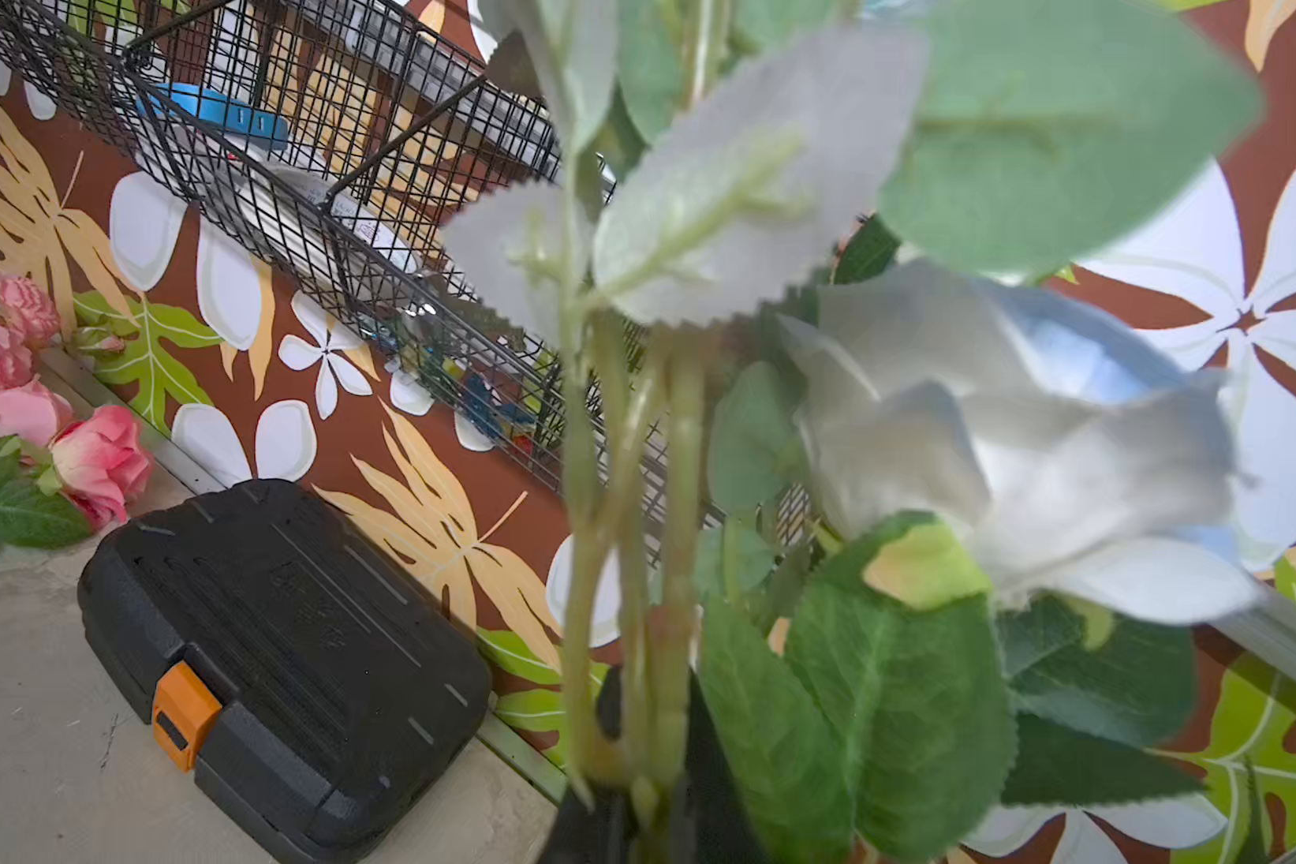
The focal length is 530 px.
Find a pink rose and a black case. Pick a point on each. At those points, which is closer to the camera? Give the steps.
Pink rose: pixel (103, 465), depth ≈ 38.5 cm
Black case: pixel (240, 583), depth ≈ 34.3 cm
Compare the depths: 34.3 < 38.5
Closer to the camera: black case
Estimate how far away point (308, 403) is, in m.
0.459
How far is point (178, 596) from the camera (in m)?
0.317
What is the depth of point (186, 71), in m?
0.427
